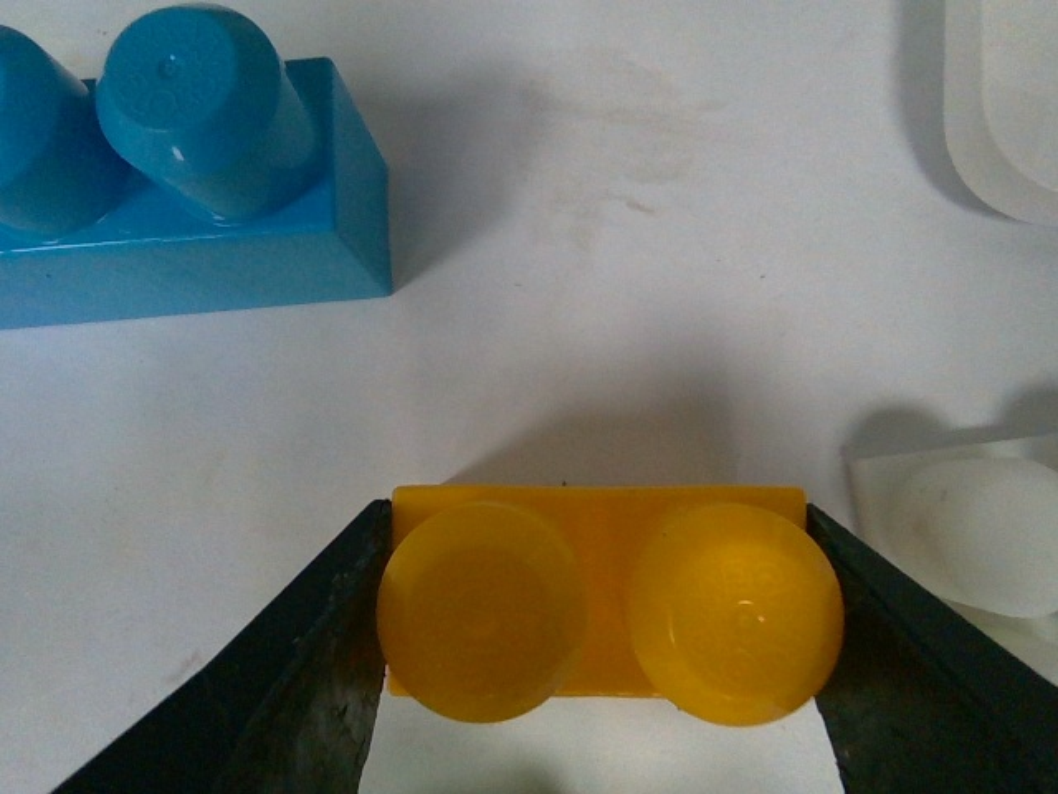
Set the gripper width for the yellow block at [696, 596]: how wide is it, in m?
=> 0.028 m
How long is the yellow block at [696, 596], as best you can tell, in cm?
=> 5.5 cm
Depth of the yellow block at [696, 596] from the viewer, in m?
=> 0.077 m
